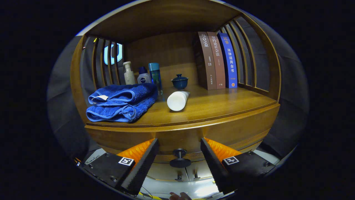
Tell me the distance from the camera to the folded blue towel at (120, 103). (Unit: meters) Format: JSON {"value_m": 0.160}
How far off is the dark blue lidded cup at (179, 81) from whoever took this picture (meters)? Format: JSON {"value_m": 0.342}
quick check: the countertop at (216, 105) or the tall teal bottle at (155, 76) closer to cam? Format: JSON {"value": "countertop"}
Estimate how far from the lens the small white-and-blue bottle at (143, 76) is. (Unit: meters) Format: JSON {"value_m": 0.341}
